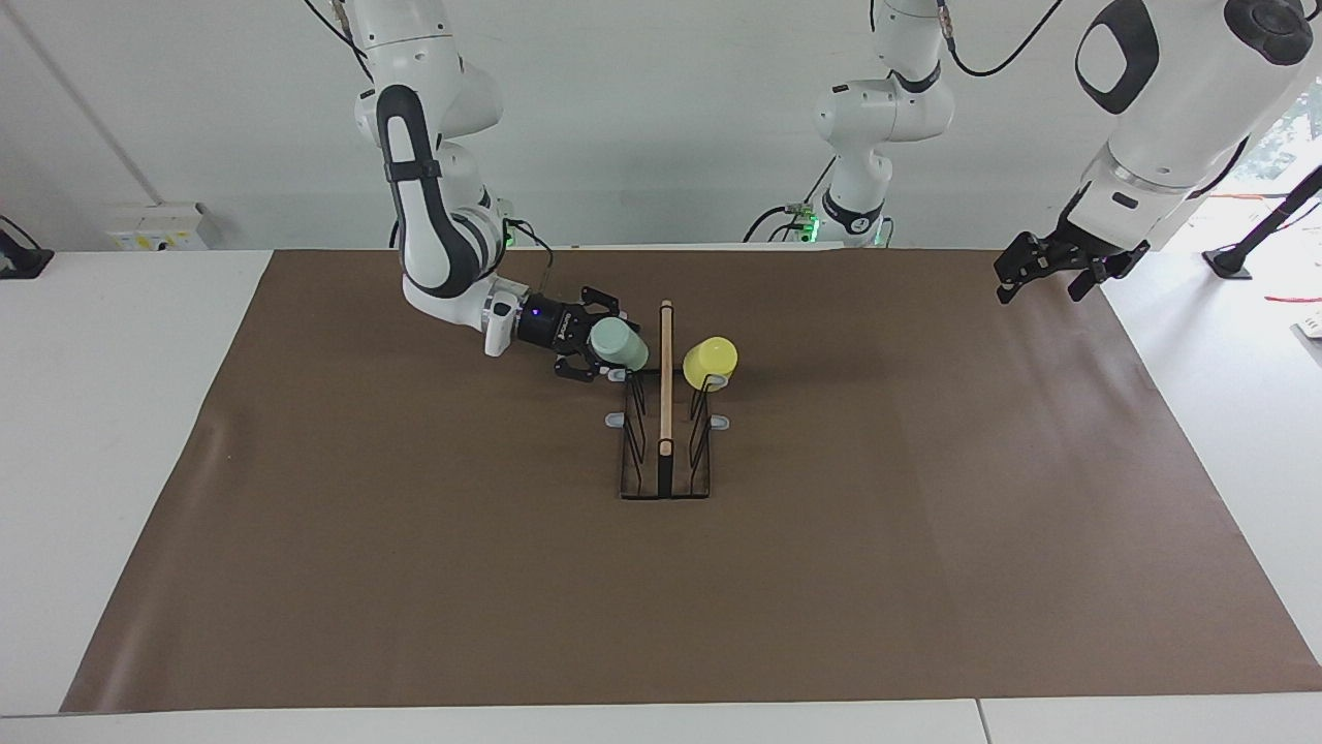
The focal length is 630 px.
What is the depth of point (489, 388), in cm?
105.4
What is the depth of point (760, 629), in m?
0.840
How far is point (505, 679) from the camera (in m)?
0.799
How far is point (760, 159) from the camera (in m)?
1.829
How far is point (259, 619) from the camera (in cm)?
83.3
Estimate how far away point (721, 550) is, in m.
0.900
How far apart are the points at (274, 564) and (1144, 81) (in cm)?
113.6
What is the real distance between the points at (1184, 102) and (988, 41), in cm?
125.4
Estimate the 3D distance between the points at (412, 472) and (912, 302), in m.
0.914
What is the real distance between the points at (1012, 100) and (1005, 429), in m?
1.131
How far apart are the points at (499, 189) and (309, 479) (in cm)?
114.4
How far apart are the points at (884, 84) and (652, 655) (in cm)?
100.8
